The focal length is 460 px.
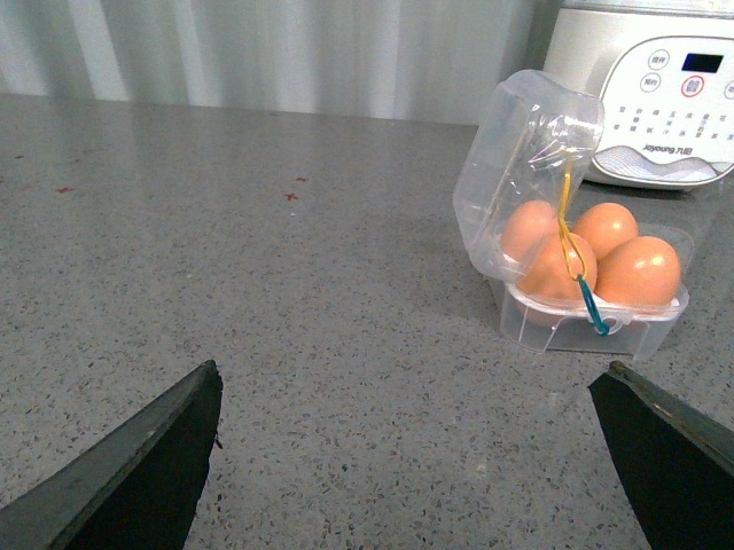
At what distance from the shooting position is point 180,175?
46.9cm

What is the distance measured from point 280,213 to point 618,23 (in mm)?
365

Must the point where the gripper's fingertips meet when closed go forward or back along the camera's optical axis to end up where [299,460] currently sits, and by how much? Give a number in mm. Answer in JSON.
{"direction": "forward", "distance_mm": 93}

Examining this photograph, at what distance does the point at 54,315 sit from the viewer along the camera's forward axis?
0.268 m

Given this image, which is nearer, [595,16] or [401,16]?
[595,16]

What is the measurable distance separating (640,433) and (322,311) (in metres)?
0.216

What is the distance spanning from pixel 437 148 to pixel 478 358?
1.391 ft

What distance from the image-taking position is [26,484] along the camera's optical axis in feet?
0.588

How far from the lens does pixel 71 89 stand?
73.2cm

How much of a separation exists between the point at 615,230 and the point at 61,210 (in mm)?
428

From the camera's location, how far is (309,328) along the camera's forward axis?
0.890ft

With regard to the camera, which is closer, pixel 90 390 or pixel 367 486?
pixel 367 486

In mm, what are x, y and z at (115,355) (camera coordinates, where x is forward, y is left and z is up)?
(242, 134, -39)

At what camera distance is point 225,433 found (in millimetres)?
204

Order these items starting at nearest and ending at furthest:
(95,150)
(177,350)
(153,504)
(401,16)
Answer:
(153,504)
(177,350)
(95,150)
(401,16)

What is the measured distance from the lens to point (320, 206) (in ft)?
1.383

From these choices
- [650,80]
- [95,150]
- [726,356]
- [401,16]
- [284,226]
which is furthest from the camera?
[401,16]

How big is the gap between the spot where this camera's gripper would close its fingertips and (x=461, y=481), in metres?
0.113

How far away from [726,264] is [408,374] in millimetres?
313

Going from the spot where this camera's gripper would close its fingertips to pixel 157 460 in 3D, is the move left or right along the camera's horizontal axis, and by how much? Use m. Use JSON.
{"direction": "left", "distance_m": 0.043}

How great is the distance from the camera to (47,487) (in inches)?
2.51

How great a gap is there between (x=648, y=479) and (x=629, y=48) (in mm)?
466

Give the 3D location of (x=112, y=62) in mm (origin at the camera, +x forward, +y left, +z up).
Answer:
(708, 396, 343)

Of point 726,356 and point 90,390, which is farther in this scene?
point 726,356

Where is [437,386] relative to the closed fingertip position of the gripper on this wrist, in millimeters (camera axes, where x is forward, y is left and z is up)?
(135, -28, -33)

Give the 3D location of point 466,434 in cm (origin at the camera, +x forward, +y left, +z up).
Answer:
(21.1, -4.6, -7.1)

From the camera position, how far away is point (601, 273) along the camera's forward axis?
25.9 centimetres
